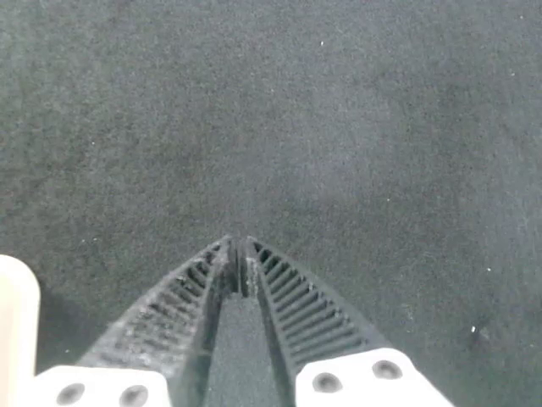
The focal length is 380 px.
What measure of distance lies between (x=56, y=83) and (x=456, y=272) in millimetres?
217

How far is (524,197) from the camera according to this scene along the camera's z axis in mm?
216

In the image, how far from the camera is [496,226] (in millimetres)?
206

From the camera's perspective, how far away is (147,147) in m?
0.181

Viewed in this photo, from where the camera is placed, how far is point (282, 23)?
0.204 m

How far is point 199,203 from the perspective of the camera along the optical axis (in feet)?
0.588

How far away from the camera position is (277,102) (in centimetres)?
19.5

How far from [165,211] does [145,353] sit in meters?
0.098

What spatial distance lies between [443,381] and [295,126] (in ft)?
0.478

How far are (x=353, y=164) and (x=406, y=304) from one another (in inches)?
2.94

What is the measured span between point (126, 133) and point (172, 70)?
0.128 ft

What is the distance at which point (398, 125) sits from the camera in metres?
0.204

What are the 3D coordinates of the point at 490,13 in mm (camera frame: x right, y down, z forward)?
(126, -113, 227)

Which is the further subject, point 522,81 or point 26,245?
point 522,81

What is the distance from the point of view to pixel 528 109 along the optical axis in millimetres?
222

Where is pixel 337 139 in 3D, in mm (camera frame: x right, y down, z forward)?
(30, -33, 197)

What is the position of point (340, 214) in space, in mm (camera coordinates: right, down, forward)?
(30, 6, 190)

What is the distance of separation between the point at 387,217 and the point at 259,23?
121 millimetres

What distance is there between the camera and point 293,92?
0.198 meters
